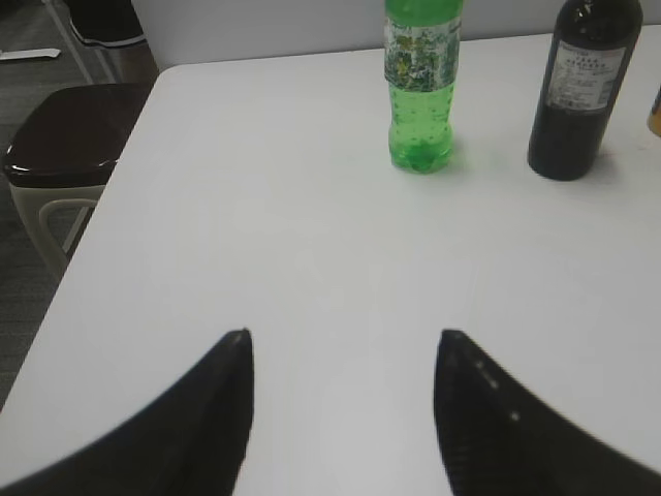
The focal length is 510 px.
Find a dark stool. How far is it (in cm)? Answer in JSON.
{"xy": [61, 134], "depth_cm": 77.0}
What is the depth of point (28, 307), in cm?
116.8
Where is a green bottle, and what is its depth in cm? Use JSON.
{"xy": [421, 88], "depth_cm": 38.8}
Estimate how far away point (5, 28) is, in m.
1.886
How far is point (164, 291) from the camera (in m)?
0.387
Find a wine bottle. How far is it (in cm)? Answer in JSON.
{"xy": [581, 88], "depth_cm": 36.7}
